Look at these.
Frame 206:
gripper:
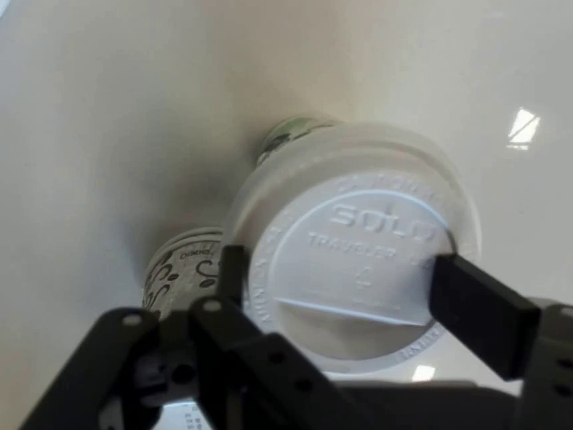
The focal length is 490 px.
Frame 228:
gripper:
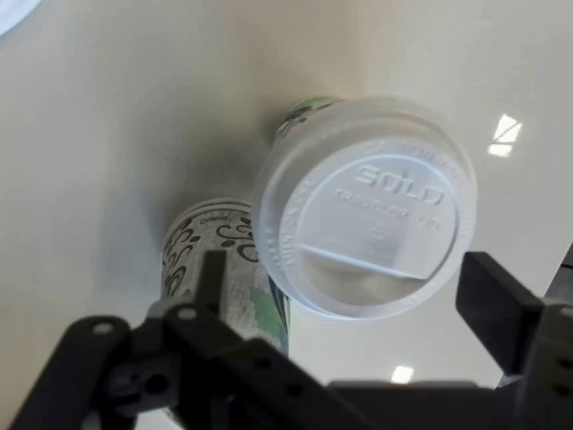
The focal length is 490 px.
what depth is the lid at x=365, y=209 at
183 millimeters
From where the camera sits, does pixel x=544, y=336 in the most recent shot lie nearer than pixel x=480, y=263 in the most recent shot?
yes
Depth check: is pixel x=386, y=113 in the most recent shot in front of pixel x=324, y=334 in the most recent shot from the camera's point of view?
yes
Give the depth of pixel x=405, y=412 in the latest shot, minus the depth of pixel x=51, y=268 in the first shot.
-203 millimeters
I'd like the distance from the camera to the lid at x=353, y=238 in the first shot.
155 millimeters
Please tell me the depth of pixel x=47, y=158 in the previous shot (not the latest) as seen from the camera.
266 millimeters
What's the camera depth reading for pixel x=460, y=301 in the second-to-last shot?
151 millimeters
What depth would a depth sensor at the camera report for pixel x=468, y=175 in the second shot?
185 millimeters
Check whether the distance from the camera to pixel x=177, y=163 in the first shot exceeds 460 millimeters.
no
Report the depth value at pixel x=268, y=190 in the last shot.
182 millimeters
